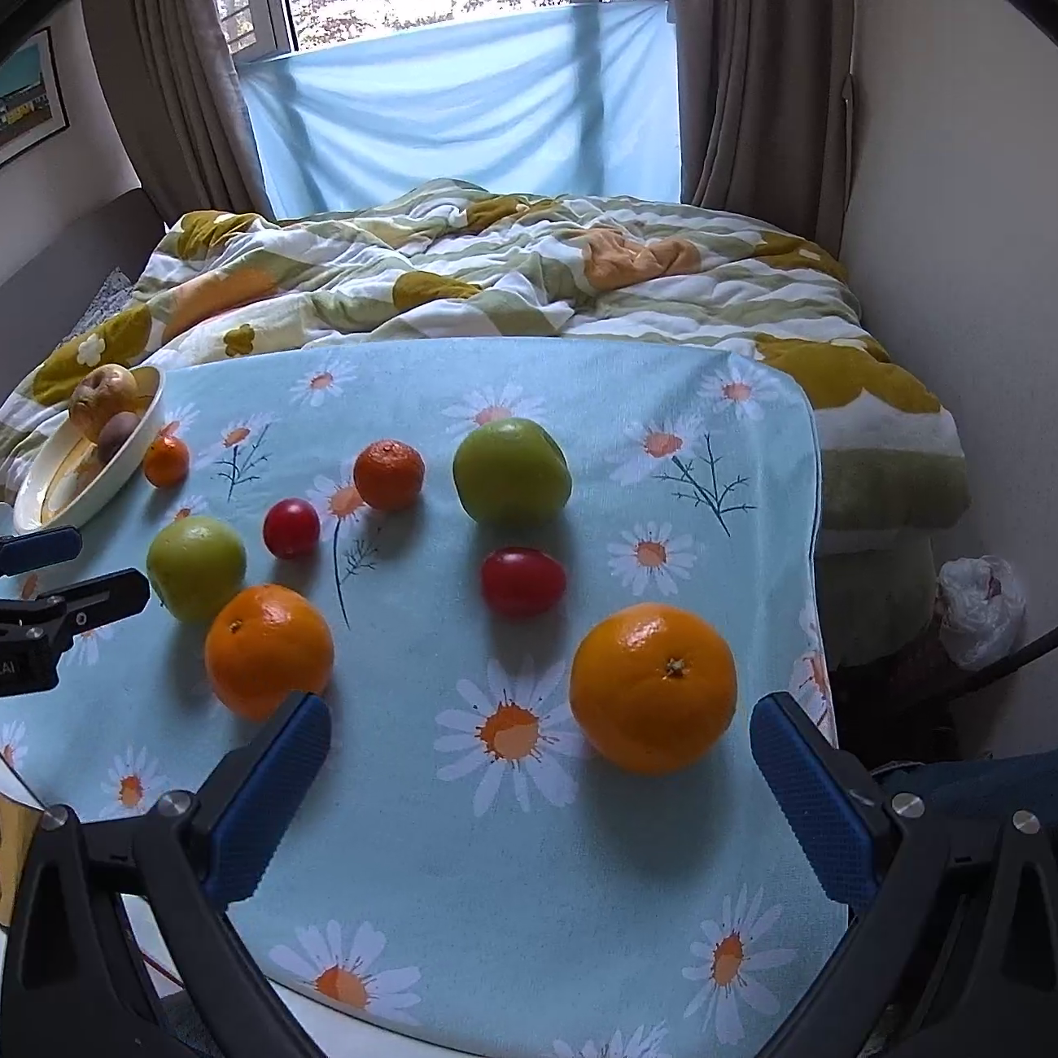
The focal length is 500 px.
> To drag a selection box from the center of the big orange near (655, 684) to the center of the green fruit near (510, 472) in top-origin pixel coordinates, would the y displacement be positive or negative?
negative
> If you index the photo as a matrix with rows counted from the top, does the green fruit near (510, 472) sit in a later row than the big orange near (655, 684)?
no
